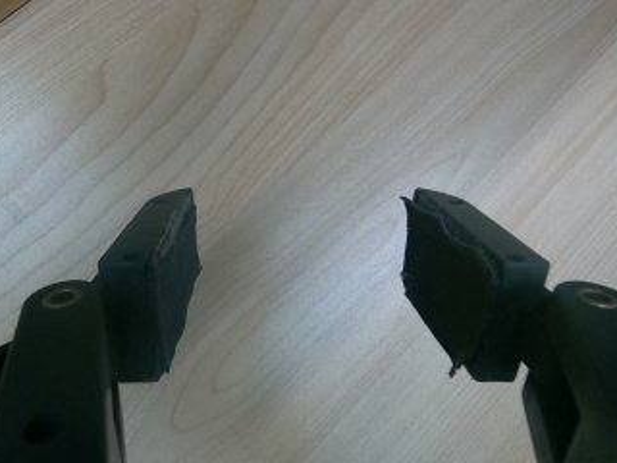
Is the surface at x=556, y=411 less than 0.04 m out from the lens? no
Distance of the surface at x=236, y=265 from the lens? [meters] roughly 0.17 m
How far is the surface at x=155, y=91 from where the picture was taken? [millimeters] roughly 169 mm
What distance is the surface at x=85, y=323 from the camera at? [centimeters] roughly 7 cm
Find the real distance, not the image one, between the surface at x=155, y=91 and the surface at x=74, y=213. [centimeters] roughly 6 cm
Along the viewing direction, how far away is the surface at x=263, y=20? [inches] roughly 7 in
